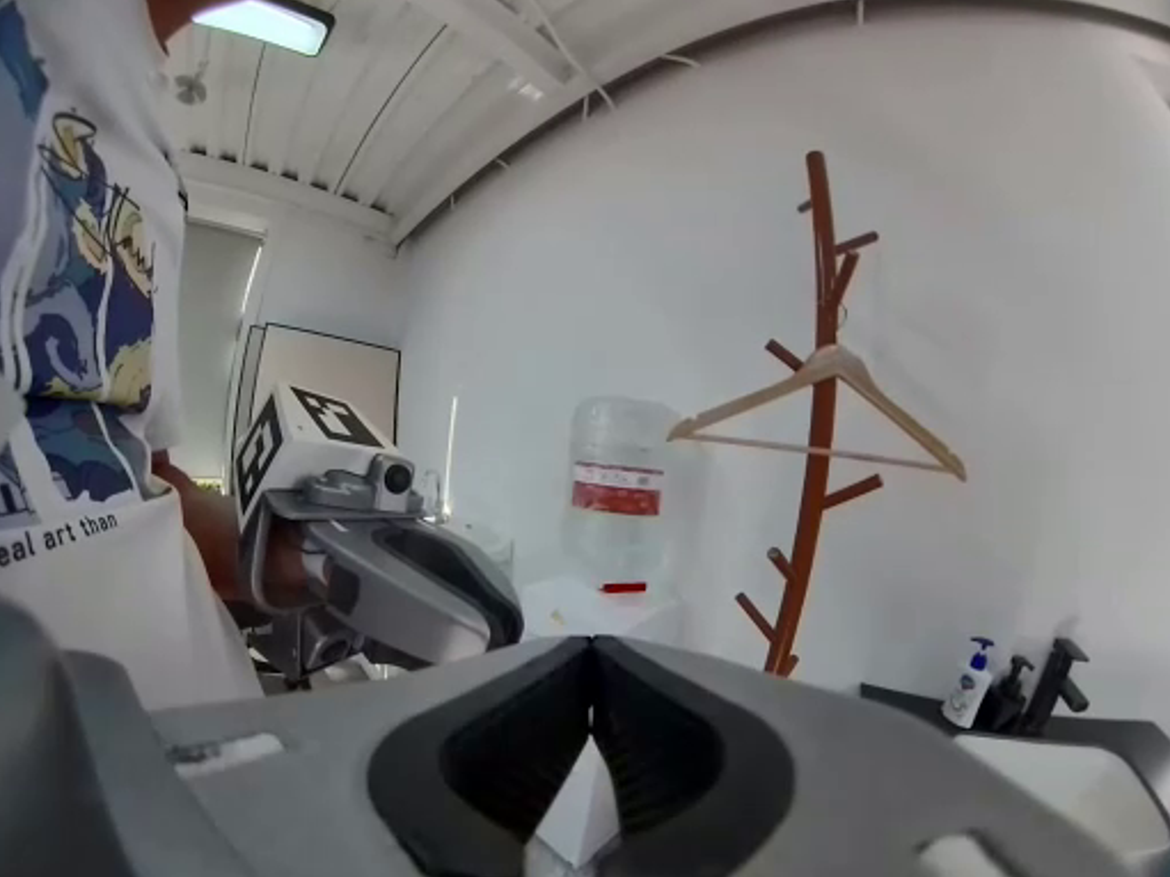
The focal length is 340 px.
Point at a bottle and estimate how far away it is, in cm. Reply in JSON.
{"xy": [619, 438], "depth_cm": 74.7}
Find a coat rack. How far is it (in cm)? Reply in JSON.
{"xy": [832, 365], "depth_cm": 39.8}
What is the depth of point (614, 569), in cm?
76.5
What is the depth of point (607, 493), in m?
0.74
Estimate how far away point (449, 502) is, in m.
1.66
